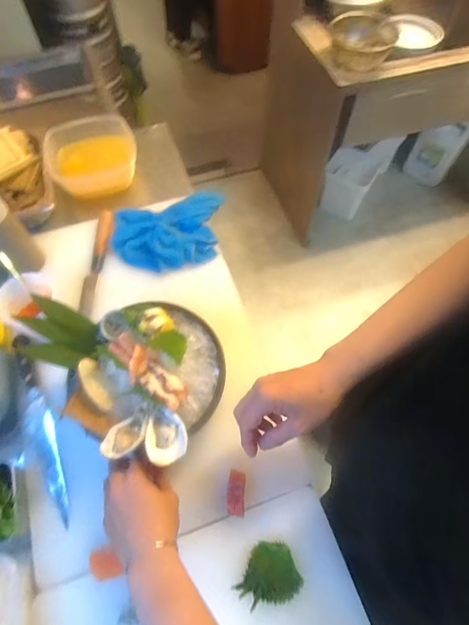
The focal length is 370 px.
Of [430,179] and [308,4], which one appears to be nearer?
[308,4]

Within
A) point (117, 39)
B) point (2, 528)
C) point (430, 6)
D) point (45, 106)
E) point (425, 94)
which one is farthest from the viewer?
point (117, 39)

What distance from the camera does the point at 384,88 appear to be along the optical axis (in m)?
1.224

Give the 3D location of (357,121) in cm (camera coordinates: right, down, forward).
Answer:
(45.3, -70.2, 137.2)

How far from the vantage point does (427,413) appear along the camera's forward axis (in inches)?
15.69

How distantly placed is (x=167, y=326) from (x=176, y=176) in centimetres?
50.4

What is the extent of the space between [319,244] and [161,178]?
1.203 meters

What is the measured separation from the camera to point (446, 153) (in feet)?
6.134

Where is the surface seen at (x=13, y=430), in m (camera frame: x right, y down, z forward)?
(-0.356, 0.191, 0.592)

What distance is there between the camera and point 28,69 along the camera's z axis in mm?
1421

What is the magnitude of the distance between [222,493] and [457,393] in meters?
0.342

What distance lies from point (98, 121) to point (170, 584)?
2.914 ft

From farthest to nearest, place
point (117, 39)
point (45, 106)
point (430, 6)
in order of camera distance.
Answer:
point (117, 39) → point (430, 6) → point (45, 106)

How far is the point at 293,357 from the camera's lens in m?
1.766

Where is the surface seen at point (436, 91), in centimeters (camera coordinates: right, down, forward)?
(71.7, -78.4, 132.6)

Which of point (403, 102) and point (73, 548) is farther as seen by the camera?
point (403, 102)

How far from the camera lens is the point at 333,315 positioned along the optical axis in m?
1.778

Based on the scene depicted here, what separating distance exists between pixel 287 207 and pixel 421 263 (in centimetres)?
72.5

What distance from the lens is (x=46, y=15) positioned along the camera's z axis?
4.980 feet

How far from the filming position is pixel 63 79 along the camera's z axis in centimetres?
142.3

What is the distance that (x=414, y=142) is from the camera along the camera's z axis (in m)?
1.810

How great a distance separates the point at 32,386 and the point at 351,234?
5.528 ft

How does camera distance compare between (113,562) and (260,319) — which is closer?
(113,562)
